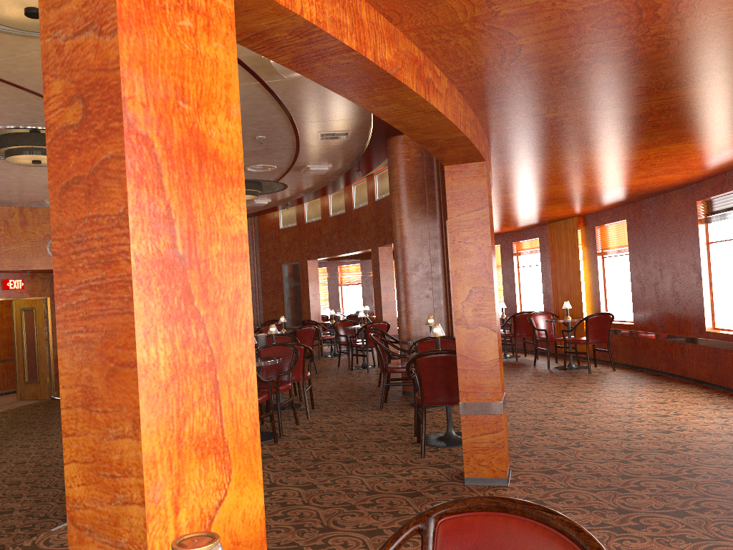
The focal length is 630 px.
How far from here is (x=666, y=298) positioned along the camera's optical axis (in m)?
7.84

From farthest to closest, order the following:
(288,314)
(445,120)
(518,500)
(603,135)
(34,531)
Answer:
(288,314) > (34,531) > (603,135) > (445,120) > (518,500)

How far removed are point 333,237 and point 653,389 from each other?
279 inches

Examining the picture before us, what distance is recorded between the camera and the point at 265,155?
8.51m

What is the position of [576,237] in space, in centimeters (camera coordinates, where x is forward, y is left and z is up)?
(990, -328, 72)

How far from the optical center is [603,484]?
3.90m

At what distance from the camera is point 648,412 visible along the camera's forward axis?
19.3 feet

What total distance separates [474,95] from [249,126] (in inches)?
169

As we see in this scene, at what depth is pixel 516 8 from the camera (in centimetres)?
228

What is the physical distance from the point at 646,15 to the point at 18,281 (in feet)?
38.9

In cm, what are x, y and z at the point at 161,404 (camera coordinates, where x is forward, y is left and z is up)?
(128, 41, -24)

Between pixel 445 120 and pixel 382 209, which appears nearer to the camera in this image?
pixel 445 120

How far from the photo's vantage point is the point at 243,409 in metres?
1.48

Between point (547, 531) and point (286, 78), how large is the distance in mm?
4883

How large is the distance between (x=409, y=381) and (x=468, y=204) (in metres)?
4.01

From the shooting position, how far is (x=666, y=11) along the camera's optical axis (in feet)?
7.83

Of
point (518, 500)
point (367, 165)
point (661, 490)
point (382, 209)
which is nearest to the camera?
point (518, 500)

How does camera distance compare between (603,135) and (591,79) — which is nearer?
(591,79)

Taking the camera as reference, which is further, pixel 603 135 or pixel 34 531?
pixel 34 531

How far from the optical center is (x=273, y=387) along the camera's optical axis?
589 cm

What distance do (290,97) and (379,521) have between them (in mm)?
4154

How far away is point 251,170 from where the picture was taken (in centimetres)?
945

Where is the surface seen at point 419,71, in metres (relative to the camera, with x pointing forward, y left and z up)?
(2.59, -0.21, 0.86)
